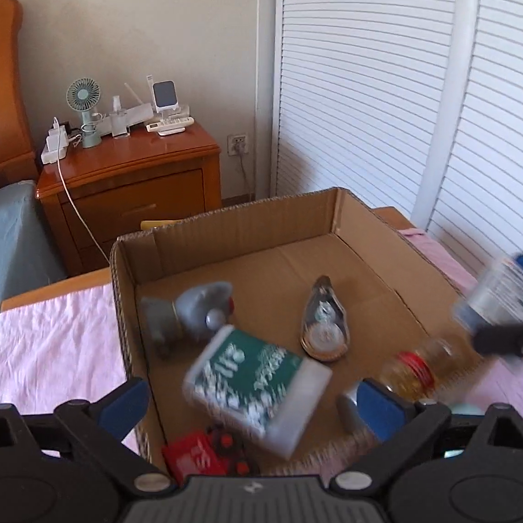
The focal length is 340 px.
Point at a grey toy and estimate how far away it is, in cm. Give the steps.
Position in the image: (204, 308)
Endpoints: (146, 328), (233, 310)
Size in the image = √((233 - 146)² + (328 - 310)²) = 89 px
Real size ≈ 6.8 cm
Depth = focal length · real size / size in the image = 340 · 6.8 / 89 = 26.0 cm
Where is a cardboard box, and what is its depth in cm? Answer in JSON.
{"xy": [273, 248], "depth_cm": 38.1}
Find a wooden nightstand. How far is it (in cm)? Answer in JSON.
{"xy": [132, 179], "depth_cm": 76.6}
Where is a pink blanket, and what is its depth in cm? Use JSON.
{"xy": [56, 349], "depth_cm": 29.4}
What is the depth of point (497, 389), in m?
0.258
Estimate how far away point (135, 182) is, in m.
0.776
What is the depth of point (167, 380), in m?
0.259
